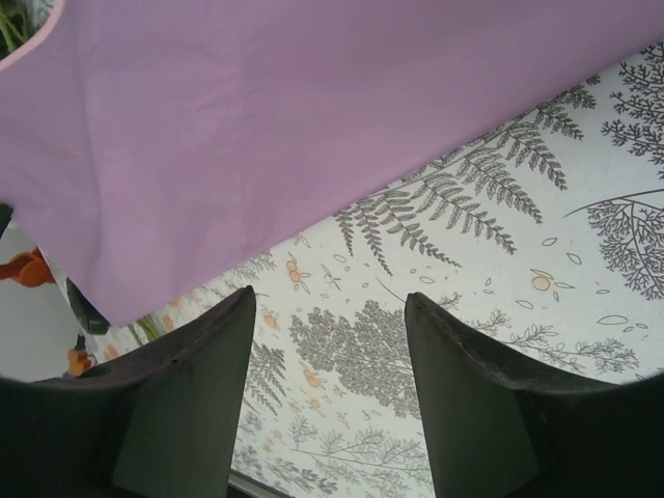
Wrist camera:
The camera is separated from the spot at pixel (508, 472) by 2.6in.
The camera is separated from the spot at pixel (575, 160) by 6.4in.
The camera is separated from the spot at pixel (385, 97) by 7.9in.
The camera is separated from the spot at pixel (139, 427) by 2.5in.
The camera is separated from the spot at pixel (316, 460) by 14.8in.
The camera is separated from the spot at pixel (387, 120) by 8.0in.
